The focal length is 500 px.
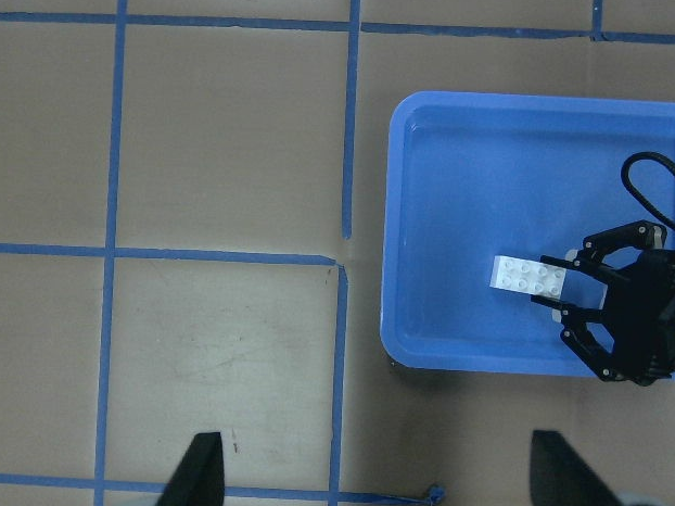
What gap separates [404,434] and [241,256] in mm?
246

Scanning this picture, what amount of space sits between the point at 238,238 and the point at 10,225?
0.24 m

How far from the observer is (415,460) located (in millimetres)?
510

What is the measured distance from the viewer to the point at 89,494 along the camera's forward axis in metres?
0.52

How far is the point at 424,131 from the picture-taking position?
51.3cm

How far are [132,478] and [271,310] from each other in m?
0.23

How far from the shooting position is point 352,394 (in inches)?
20.18

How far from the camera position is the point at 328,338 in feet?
1.69

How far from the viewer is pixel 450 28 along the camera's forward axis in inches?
20.31

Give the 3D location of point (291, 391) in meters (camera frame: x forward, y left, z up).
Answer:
(0.514, 0.047, -0.142)

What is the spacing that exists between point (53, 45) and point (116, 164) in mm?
142

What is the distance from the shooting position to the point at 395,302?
48.4cm

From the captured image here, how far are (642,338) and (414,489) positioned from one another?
0.27 m

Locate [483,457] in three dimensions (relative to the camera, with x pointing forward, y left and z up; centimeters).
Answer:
(50.8, -14.8, -20.8)

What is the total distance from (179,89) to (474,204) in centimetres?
32.6

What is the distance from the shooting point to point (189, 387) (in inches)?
20.35

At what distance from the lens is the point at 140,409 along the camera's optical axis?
518 millimetres

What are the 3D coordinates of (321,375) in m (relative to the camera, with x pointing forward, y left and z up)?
(0.514, 0.016, -0.125)
